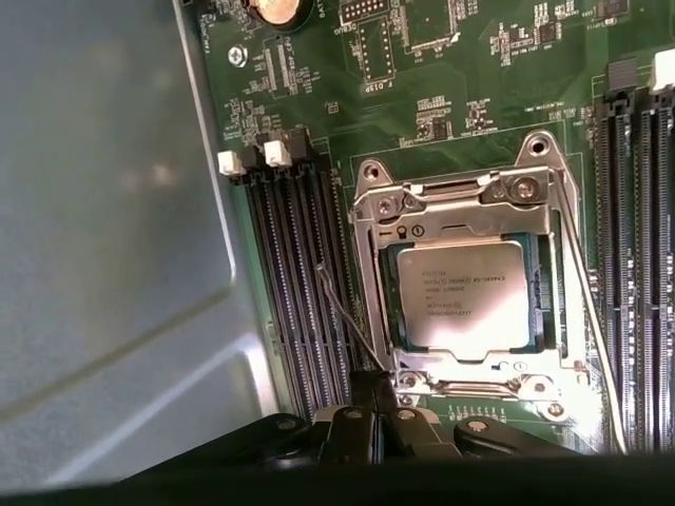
[request] What distance separates the green circuit board located at (443, 95) from the cpu cover located at (454, 218)?
1: 7.4 centimetres
2: 23.8 centimetres
3: 4.1 centimetres
4: 13.2 centimetres
[reply] 3
[request] From where this photo was taken, how far away is the green circuit board located at (443, 95)?
1: 8.3 centimetres
2: 13.8 centimetres
[reply] 2
[request] Can you measure the spot at pixel (370, 19) to the spot at pixel (650, 174)?
1: 2.9 centimetres
2: 5.4 centimetres
3: 18.5 centimetres
4: 10.0 centimetres
[reply] 4
[request] What's the spatial distance between the spot at pixel (606, 275) and the spot at pixel (573, 54)?
1: 1.7 centimetres
2: 13.9 centimetres
3: 6.9 centimetres
4: 3.4 centimetres
[reply] 3
[request] Depth estimate for the cpu cover located at (454, 218), please.
1: 26.4 centimetres
2: 50.0 centimetres
3: 13.9 centimetres
4: 95.0 centimetres
[reply] 3
[request] From this vantage point, how far off is the spot at pixel (587, 221)?
1: 28.6 centimetres
2: 8.8 centimetres
3: 19.3 centimetres
4: 13.1 centimetres
[reply] 4
